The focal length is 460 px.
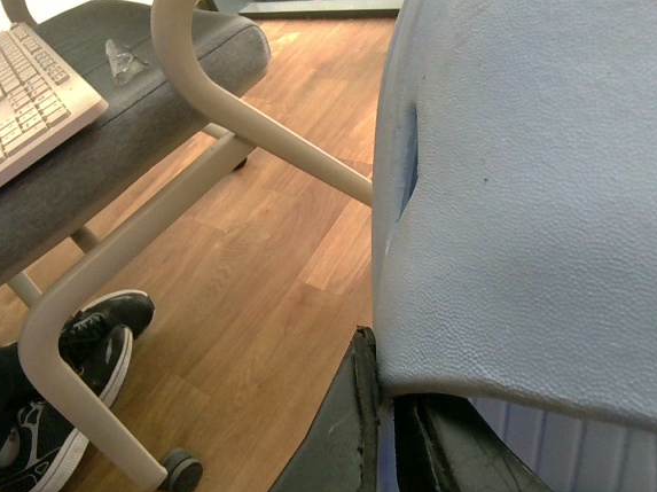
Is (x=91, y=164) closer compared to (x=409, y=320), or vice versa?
(x=409, y=320)

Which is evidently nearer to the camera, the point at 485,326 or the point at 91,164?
the point at 485,326

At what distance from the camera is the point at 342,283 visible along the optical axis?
826 mm

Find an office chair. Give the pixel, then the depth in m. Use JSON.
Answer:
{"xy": [143, 111], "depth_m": 0.378}

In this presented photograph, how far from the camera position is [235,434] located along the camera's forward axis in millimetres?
691

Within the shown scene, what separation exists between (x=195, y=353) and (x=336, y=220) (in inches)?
14.71

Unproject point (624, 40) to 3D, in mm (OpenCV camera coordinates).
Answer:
(43, -30, 65)

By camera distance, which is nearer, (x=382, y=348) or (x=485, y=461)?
(x=485, y=461)

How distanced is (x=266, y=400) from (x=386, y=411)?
672 mm

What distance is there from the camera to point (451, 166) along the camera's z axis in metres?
0.075

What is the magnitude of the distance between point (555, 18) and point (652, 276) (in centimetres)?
4.3

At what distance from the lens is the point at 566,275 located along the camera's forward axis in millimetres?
61

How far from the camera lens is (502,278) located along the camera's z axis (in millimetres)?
65

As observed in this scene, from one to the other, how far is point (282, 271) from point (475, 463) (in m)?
0.834

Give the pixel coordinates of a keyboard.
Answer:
(20, 90)

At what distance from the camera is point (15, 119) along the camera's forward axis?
377mm

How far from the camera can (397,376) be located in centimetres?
7.4

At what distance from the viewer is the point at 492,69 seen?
7.4cm

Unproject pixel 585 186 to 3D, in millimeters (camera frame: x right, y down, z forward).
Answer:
(35, -8, 61)
